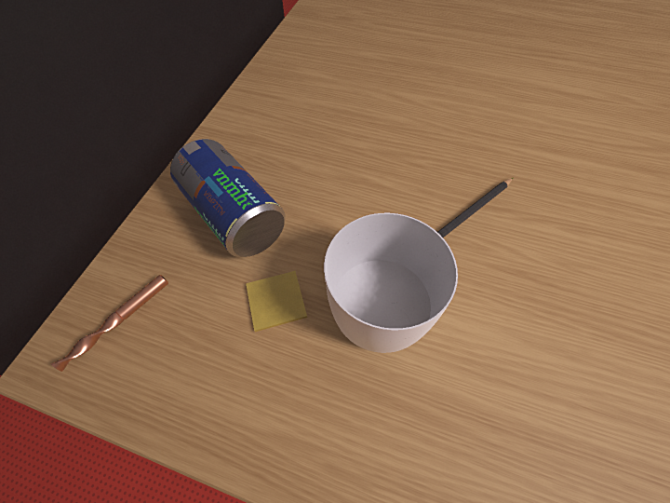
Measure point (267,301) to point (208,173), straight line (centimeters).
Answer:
Approx. 13 centimetres
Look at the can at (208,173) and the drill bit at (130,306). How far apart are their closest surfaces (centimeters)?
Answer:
Approx. 6 centimetres
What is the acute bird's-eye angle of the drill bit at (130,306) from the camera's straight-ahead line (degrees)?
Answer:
Approx. 42 deg
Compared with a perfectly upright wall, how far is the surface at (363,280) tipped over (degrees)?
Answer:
Approx. 90 deg
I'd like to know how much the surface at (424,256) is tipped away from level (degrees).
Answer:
Approx. 87 deg
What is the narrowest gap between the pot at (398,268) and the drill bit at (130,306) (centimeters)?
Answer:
Approx. 16 centimetres
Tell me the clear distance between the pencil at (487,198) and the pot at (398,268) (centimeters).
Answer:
Approx. 3 centimetres
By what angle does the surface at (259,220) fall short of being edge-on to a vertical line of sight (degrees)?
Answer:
Approx. 0 deg
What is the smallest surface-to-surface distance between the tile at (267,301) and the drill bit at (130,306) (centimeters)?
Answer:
Approx. 8 centimetres
